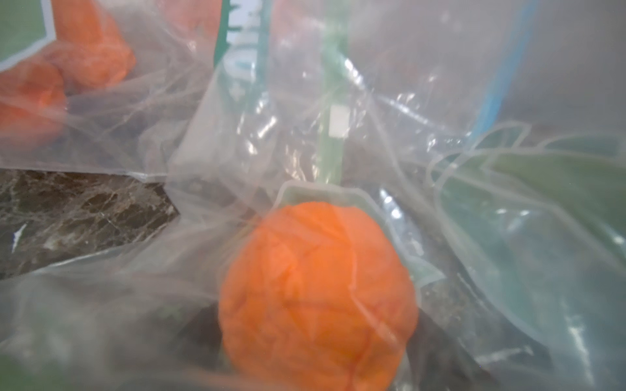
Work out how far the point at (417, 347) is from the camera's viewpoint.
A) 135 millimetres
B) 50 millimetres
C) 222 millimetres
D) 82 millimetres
D)
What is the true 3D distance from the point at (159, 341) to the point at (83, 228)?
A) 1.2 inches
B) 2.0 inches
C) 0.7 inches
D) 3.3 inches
D)
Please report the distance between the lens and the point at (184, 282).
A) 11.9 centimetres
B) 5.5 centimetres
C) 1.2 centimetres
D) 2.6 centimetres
A)
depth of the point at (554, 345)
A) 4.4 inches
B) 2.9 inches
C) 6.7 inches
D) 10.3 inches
A)
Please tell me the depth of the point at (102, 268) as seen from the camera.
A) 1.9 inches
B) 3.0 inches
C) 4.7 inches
C)
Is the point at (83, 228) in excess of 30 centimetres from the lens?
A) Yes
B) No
B)
